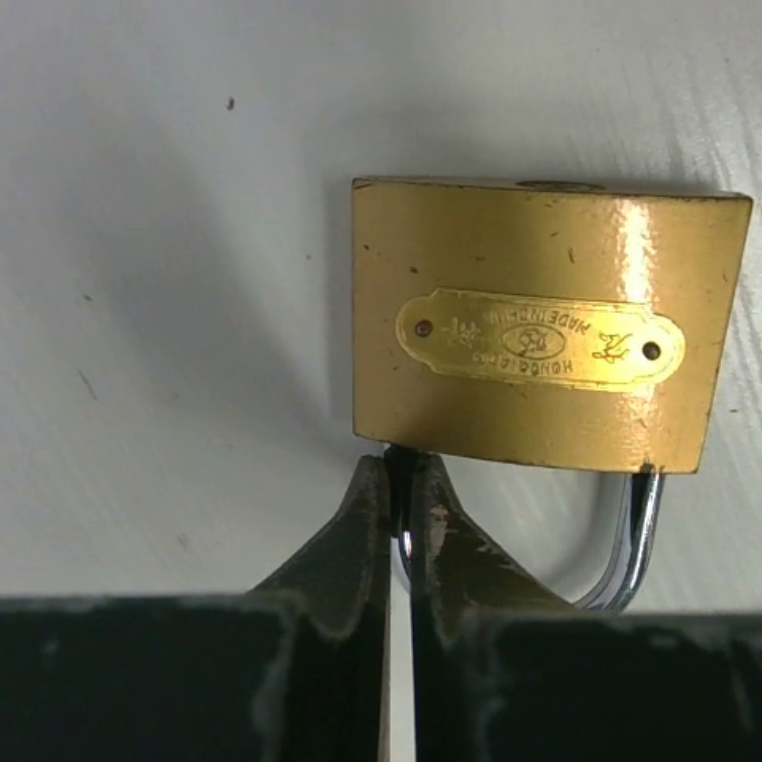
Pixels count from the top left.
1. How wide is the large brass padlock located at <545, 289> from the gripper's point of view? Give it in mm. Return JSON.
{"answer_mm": 64}
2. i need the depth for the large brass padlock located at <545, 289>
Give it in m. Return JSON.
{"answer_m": 0.115}
